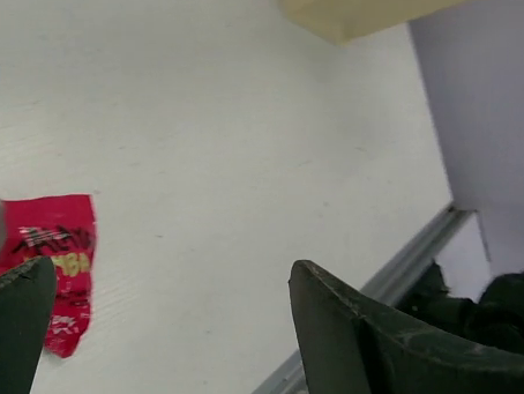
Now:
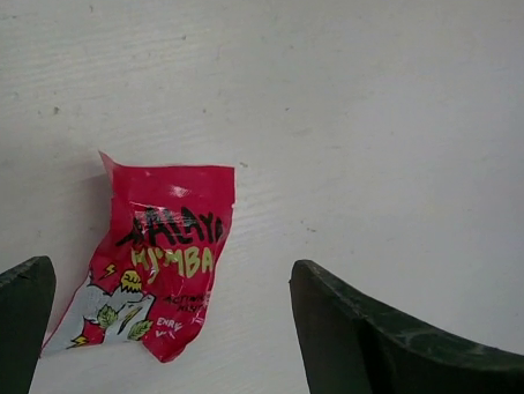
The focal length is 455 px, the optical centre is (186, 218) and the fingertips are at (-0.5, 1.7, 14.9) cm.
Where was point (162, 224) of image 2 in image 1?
[44, 240]
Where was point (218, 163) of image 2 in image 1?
[77, 192]
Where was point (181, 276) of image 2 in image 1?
[66, 276]
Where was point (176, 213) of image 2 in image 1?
[53, 230]
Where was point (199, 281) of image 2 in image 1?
[80, 279]
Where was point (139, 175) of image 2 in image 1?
[19, 206]
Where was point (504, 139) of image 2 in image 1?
[275, 157]
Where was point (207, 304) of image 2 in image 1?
[90, 299]
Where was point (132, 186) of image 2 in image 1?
[15, 215]
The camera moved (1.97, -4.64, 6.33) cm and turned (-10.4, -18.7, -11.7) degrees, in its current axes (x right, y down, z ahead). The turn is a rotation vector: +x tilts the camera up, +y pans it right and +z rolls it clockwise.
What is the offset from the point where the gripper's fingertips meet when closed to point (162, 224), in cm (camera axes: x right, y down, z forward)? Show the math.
Same point in image 1: (44, 240)
Lens distortion: small
Without the rotation = (44, 240) rotated by (10.4, 18.7, 11.7) degrees = (202, 144)
Disparity in y = 144 − 224 = -80 px
Pixels from centre = 144 − 218 = -74 px
Depth = (focal length × move down − pixels from centre × move ahead) / disparity = (455 × (-4.64) − (-74) × 6.33) / (-80) = (-2111.2 − (-468.42)) / (-80) = -1642.78 / (-80) = 20.5 cm
Right of the camera = (x − centre x) × depth / focal length = (162 − 186) × 20.5 / 455 = -1.1 cm
Down from the camera = (y − centre y) × depth / focal length = (224 − 218) × 20.5 / 455 = 0.3 cm
From the fingertips = (right, down, depth) − fingertips = (-1.1, 0.3, 20.5) − (-0.5, 1.7, 14.9) = (-0.6, -1.4, 5.6) cm
Would closing now pinch that exact spot? no
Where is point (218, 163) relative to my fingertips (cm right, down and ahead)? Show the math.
Same point in image 1: (77, 192)
Lens distortion: small
Without the rotation = (77, 192) rotated by (10.4, 18.7, 11.7) degrees = (242, 102)
Disparity in y = 102 − 163 = -61 px
Pixels from centre = 102 − 218 = -116 px
Depth = (focal length × move down − pixels from centre × move ahead) / disparity = (455 × (-4.64) − (-116) × 6.33) / (-61) = (-2111.2 − (-734.28)) / (-61) = -1376.92 / (-61) = 22.6 cm
Right of the camera = (x − centre x) × depth / focal length = (218 − 186) × 22.6 / 455 = 1.6 cm
Down from the camera = (y − centre y) × depth / focal length = (163 − 218) × 22.6 / 455 = -2.7 cm
From the fingertips = (right, down, depth) − fingertips = (1.6, -2.7, 22.6) − (-0.5, 1.7, 14.9) = (2.1, -4.4, 7.7) cm
Would closing now pinch that exact spot? no
